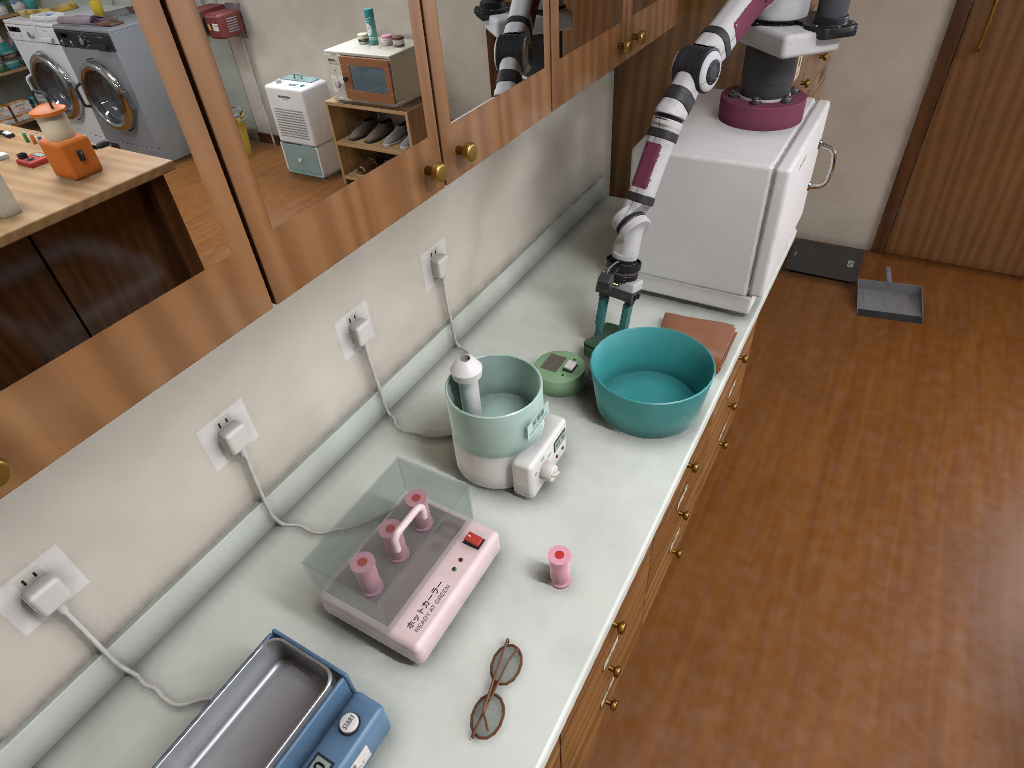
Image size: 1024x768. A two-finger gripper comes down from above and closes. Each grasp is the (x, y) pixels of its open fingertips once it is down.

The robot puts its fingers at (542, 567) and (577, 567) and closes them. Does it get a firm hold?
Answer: Yes

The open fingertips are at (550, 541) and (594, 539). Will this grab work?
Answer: No

